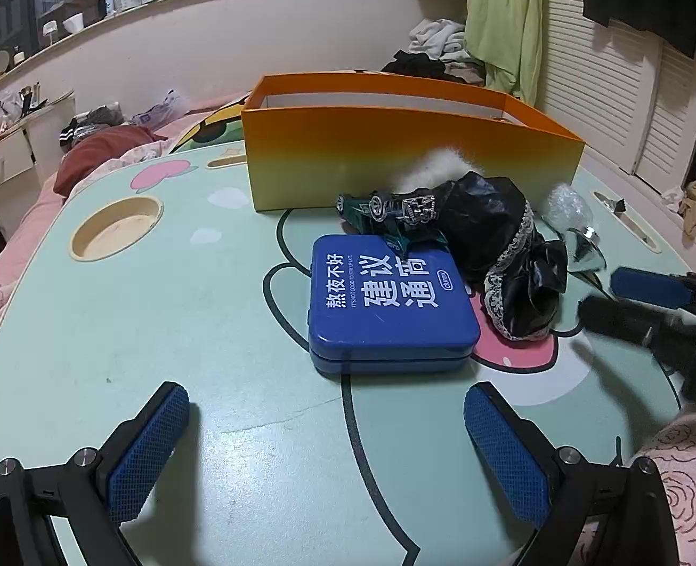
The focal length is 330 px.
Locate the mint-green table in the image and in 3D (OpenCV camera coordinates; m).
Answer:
(114, 318), at (-0.120, 0.018, 0.138)

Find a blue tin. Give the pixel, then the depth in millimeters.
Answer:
(391, 301), 125 millimeters

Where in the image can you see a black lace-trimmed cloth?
(503, 249)

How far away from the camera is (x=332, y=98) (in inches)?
9.94

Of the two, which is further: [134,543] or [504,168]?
[504,168]

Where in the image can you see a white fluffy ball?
(427, 169)

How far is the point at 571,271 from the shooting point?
0.18 m

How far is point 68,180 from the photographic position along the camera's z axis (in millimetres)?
607

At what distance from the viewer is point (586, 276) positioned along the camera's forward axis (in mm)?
176

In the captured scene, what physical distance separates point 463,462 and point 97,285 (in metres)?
0.21

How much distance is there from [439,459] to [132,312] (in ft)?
0.51

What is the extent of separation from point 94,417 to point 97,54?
1551 mm

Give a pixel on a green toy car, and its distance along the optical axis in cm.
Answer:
(380, 209), 15.4 cm

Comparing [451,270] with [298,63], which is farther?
[298,63]

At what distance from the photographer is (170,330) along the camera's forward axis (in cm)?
13.7

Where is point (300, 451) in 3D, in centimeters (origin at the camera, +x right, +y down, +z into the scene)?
(-1.6, 5.9, 10.3)

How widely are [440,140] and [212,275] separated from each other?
0.482 feet

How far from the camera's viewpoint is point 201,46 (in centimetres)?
97.7

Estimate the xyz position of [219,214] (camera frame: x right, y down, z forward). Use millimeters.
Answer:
(-84, -46, 202)

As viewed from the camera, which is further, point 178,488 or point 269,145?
point 269,145

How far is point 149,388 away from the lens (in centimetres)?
11.5

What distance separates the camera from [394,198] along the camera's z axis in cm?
15.5
